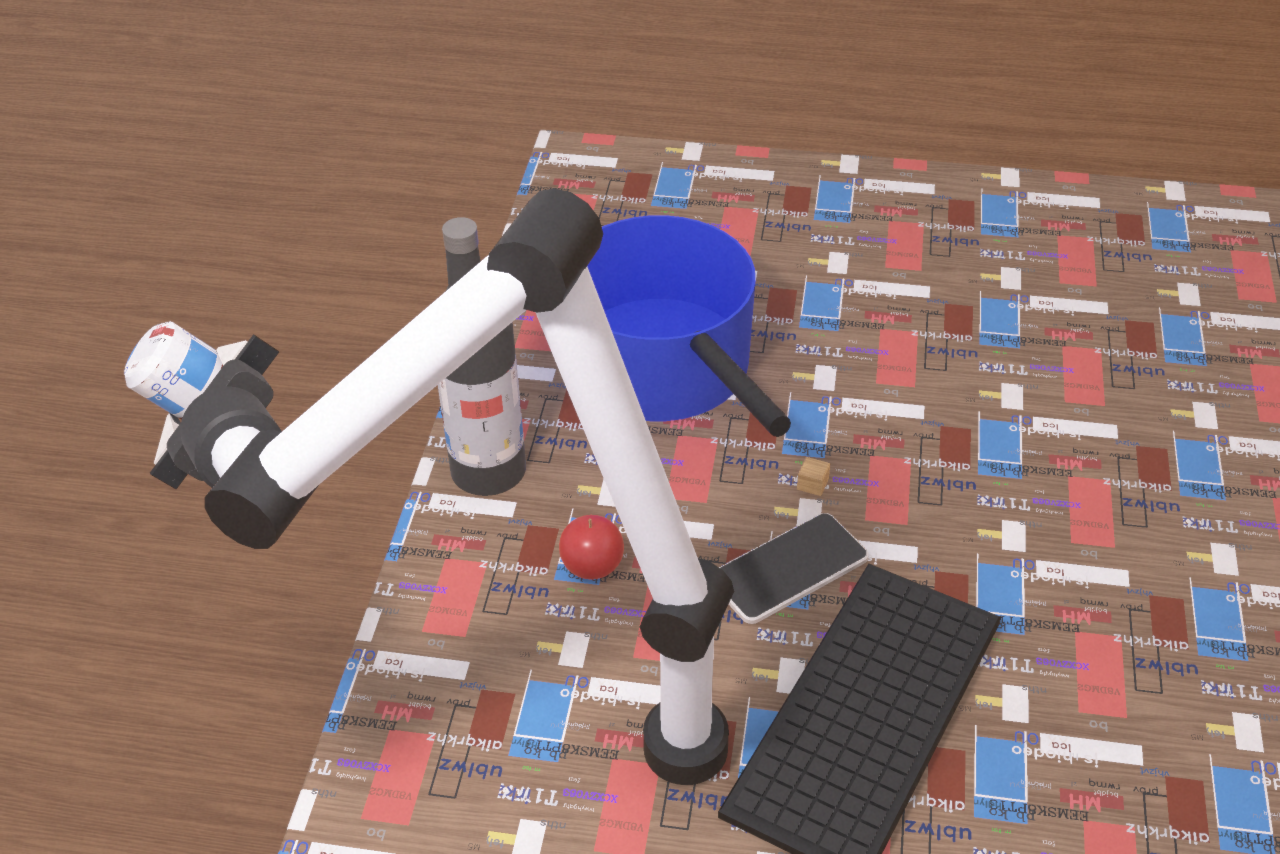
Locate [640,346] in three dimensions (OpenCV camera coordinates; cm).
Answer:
(0.0, -7.9, 153.1)

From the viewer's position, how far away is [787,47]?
11.698 ft

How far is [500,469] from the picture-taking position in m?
1.514

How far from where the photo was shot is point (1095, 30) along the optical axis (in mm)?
3599

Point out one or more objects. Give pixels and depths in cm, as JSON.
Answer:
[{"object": "pot", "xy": [680, 298], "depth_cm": 173.3}, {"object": "block", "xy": [813, 476], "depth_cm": 151.3}]

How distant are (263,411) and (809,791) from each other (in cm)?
53.6

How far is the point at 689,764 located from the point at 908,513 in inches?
14.76

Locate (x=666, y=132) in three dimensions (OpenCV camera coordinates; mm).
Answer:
(57, -630, 3331)

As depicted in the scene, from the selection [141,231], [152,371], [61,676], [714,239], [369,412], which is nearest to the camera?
[369,412]

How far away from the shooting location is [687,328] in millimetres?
1701

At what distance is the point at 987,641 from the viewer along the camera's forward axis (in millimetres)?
1384

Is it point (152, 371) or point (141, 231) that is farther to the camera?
point (141, 231)

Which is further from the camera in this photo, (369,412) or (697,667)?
(697,667)

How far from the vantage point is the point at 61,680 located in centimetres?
233.5

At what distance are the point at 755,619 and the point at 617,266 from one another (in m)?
0.466

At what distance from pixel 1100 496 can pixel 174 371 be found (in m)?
0.878

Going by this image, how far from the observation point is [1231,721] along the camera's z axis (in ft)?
4.382

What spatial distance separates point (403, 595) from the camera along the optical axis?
4.747 feet
